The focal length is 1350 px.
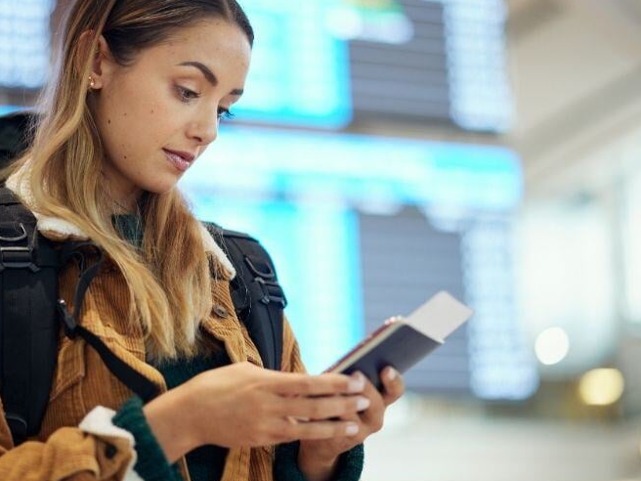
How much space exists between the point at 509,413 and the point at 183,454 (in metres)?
11.8

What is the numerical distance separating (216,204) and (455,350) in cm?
121

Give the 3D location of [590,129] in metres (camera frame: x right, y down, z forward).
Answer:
(2.77, -1.14, 14.06)

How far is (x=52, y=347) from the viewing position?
1772 millimetres

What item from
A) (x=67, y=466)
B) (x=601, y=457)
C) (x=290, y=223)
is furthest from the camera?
(x=601, y=457)

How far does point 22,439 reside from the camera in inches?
68.8

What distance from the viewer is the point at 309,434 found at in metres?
1.71

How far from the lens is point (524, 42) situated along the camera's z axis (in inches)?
461

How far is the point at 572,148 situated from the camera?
14.7m

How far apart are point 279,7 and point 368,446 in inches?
148

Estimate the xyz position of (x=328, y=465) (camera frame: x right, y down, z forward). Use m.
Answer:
(0.01, 0.32, 1.95)

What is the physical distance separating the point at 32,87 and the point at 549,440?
28.7ft

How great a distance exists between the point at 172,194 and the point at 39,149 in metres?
0.22

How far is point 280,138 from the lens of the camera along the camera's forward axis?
5.60 m

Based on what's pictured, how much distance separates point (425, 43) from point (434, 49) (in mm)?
51

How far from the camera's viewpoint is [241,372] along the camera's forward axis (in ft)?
5.52

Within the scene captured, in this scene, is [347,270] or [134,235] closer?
[134,235]

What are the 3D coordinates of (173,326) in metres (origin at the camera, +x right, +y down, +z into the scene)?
(-0.21, 0.12, 1.88)

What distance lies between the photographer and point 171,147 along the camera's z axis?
198cm

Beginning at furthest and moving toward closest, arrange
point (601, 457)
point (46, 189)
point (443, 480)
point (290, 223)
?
point (601, 457), point (443, 480), point (290, 223), point (46, 189)

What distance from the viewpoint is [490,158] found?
19.6 feet

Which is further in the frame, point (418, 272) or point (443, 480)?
point (443, 480)

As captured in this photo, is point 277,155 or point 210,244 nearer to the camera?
point 210,244
